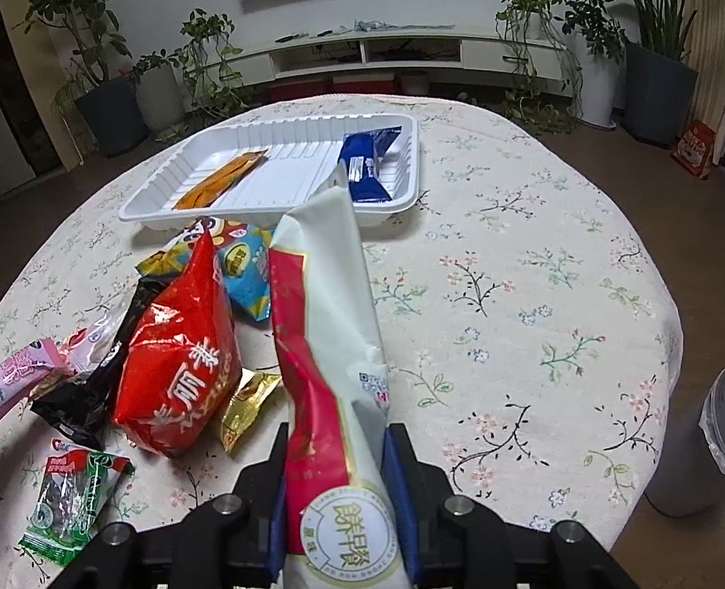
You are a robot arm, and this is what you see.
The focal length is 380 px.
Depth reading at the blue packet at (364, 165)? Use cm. ~30.0 cm
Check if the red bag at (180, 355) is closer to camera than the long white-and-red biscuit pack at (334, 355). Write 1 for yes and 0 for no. 0
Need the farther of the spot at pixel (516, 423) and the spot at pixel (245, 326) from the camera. The spot at pixel (245, 326)
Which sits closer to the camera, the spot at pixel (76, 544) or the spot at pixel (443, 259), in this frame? The spot at pixel (76, 544)
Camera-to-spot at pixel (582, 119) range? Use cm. ~159.5 cm
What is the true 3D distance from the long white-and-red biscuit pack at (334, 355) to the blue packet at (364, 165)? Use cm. ~22.3 cm
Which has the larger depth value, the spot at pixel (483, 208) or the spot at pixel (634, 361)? The spot at pixel (483, 208)
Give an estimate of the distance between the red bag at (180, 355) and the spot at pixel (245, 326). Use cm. ~8.0 cm
